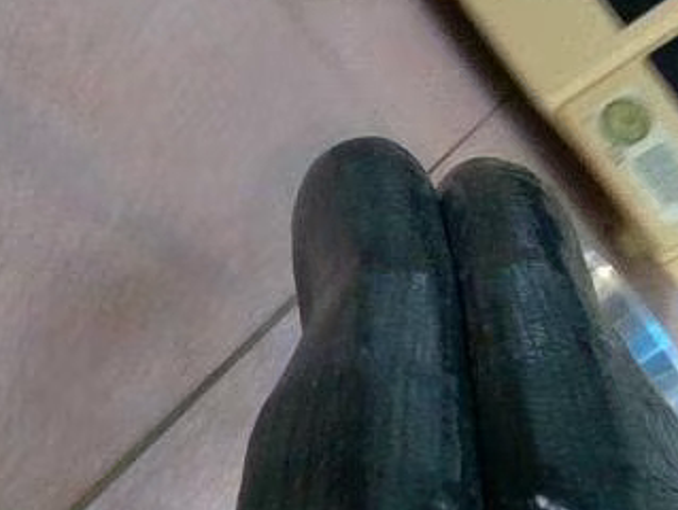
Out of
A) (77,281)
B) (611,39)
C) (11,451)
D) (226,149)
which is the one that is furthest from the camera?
(611,39)

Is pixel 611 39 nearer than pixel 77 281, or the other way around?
pixel 77 281

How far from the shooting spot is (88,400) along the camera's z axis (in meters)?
0.147

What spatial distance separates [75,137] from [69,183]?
1.2 cm

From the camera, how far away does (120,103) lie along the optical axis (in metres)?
0.186

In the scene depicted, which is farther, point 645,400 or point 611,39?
point 611,39

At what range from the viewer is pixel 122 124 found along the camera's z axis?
0.601ft

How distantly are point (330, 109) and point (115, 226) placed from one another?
0.333 feet

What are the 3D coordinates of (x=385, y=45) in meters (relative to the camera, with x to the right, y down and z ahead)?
(0.017, -0.076, 0.303)

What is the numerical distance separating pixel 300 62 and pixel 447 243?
180mm

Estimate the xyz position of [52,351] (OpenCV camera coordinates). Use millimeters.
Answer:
(-48, 16, 146)

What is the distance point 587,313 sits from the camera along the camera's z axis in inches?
2.73

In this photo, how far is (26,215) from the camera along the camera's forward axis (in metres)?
0.154

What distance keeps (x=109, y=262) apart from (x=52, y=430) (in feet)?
0.117

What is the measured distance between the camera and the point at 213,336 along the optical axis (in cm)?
17.5

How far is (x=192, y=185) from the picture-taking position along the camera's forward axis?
0.191 m

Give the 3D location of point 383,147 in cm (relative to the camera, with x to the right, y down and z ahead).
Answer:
(0.5, -1.3, 10.0)

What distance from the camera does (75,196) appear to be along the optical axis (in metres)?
0.165

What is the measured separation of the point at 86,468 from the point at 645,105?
0.260 metres

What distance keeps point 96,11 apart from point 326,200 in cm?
12.6

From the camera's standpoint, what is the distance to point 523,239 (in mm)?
78

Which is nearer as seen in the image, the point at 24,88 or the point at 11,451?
the point at 11,451

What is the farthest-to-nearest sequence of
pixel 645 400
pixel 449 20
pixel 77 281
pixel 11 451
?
pixel 449 20 > pixel 77 281 > pixel 11 451 > pixel 645 400
